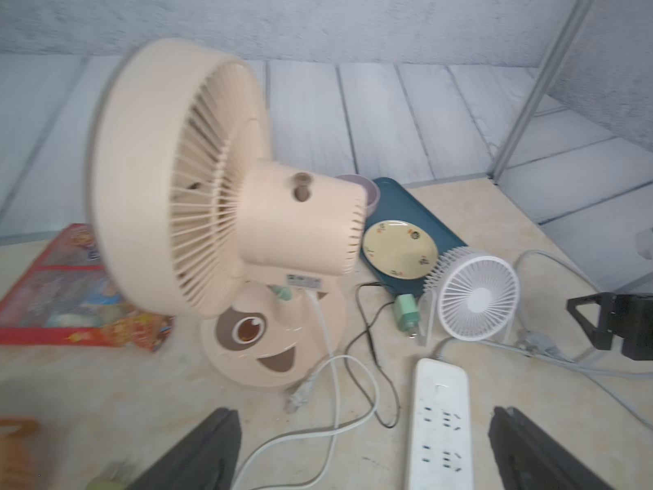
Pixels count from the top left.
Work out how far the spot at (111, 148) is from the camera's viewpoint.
~6.4 inches
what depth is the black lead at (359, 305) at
~17.5 inches
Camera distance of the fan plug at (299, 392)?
~14.1 inches
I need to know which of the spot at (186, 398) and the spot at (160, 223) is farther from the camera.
the spot at (186, 398)
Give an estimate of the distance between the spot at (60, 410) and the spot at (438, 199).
~27.8 inches
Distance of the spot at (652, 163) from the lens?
~19.6 inches
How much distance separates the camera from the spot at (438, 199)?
~25.3 inches
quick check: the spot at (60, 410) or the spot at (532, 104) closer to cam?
the spot at (60, 410)
